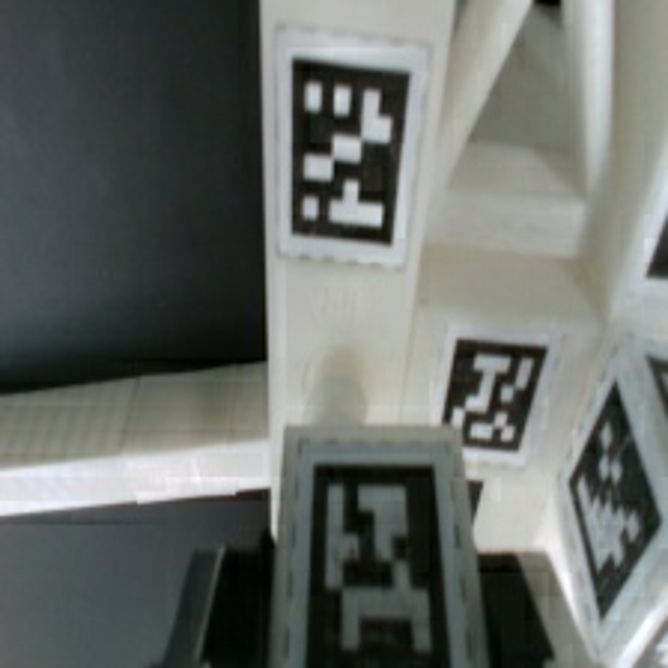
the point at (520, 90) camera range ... 127 millimetres
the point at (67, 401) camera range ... 254 millimetres
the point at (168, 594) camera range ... 336 millimetres
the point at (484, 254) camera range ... 108 millimetres
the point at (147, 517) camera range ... 301 millimetres
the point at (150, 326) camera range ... 241 millimetres
